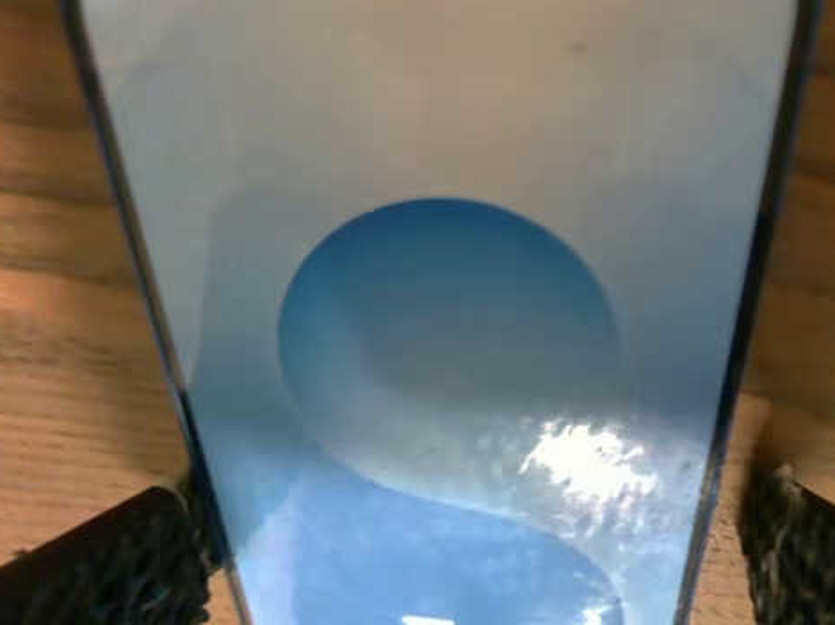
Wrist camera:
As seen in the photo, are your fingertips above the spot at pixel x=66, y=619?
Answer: Yes.
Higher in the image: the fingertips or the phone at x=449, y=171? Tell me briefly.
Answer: In the image, the phone at x=449, y=171 appears higher than the fingertips.
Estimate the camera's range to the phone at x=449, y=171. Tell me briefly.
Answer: It's 2.7 inches away.
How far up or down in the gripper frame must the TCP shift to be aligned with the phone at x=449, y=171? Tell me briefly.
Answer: Looks like 2.2 inches up.
